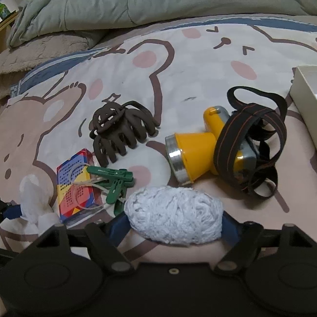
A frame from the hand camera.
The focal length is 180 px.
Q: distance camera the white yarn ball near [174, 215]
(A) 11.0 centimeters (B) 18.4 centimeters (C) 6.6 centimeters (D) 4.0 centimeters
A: A
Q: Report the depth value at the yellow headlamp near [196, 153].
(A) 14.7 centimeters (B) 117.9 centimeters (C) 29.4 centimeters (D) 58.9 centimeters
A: A
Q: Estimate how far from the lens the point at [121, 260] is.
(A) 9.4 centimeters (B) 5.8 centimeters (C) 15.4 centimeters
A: B
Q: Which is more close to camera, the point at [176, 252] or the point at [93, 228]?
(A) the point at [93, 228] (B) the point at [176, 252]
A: A
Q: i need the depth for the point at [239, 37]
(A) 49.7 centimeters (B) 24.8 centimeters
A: B
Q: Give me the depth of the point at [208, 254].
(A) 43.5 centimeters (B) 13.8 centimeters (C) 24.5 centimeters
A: B
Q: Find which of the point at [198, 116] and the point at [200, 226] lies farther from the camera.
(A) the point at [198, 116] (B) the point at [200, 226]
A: A
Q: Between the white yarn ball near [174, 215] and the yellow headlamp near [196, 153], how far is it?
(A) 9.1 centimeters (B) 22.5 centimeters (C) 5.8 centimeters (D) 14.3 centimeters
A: C
